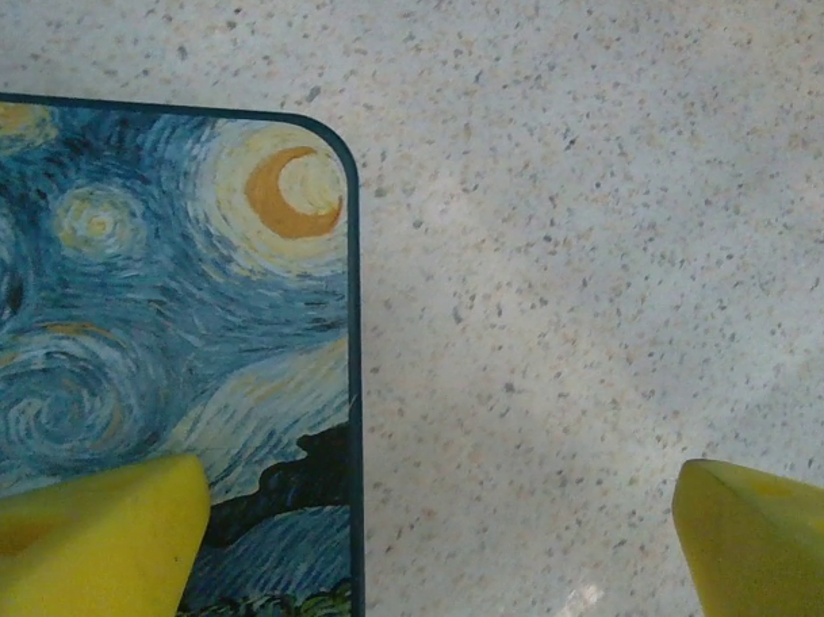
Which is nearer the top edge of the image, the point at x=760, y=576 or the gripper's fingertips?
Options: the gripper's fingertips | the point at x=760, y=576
the gripper's fingertips
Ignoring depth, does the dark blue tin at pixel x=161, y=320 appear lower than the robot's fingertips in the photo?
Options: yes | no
no
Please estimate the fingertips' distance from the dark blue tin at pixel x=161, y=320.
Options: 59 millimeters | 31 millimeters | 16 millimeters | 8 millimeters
59 millimeters
